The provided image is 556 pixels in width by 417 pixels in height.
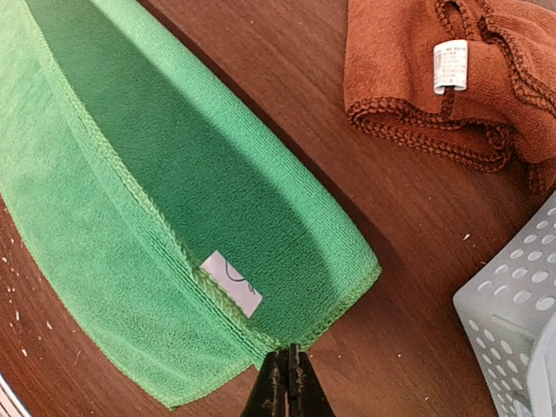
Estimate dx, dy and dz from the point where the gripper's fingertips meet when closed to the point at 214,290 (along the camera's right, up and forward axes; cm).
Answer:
(-2.5, 2.6, 0.4)

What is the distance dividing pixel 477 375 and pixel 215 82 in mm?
260

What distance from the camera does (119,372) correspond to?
158mm

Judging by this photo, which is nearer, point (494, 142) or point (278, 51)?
point (494, 142)

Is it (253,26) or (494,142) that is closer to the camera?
(494,142)

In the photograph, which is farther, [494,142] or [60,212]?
[60,212]

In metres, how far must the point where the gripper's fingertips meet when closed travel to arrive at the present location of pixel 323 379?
0.084

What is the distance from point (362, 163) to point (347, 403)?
0.489 feet

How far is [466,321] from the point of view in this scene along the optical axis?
13.9cm

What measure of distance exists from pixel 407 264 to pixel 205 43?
18.4 cm

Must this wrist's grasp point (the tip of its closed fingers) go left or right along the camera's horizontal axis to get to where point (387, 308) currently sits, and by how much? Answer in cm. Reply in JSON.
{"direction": "right", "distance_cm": 5.9}

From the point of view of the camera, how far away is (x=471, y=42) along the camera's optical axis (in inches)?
4.14

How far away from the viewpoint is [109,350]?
0.157m

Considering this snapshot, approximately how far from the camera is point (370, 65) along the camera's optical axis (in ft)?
0.453

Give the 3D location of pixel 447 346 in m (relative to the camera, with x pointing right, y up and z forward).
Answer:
(0.107, -0.090, 0.155)

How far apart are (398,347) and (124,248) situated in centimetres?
17.6

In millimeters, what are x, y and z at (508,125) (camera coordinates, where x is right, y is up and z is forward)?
(119, 43, 119)

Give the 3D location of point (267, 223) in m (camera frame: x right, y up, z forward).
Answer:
(-0.008, -0.008, 0.146)

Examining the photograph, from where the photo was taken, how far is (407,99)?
0.448 feet

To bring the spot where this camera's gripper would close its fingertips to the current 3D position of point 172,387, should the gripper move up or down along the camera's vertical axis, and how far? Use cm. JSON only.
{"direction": "down", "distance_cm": 6.0}

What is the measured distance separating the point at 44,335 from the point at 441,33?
34.7 cm

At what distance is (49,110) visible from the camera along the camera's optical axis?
161mm

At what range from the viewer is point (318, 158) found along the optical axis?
0.528ft

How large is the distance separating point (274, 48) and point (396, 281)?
0.157 meters

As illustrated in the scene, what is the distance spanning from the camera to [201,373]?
15.4 cm
